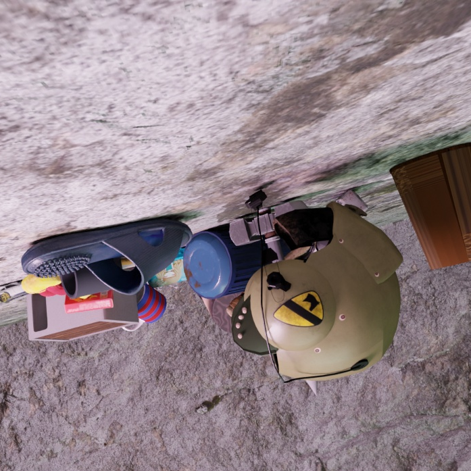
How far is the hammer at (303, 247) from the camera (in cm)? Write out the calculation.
Edge pixels: (222, 298), (384, 260)
True size across the view ≈ 30.4 cm
Apparent size = √((384 - 222)² + (298 - 260)²) = 166 px
Focal length ≈ 620 px
Distance from the camera = focal length · true size / apparent size = 620 · 30.4 / 166 = 113.5 cm
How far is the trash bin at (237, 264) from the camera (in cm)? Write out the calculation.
Edge pixels: (186, 277), (288, 248)
True size across the view ≈ 21.0 cm
Apparent size = √((288 - 186)² + (277 - 248)²) = 106 px
Distance from the camera = focal length · true size / apparent size = 620 · 21.0 / 106 = 122.8 cm
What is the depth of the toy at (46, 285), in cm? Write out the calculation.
Edge pixels: (20, 284), (63, 287)
True size across the view ≈ 7.8 cm
Apparent size = √((63 - 20)² + (287 - 284)²) = 43 px
Distance from the camera = focal length · true size / apparent size = 620 · 7.8 / 43 = 112.5 cm
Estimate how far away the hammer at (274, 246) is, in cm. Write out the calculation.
Edge pixels: (291, 201), (250, 352)
True size across the view ≈ 26.5 cm
Apparent size = √((291 - 250)² + (352 - 201)²) = 156 px
Distance from the camera = focal length · true size / apparent size = 620 · 26.5 / 156 = 105.3 cm
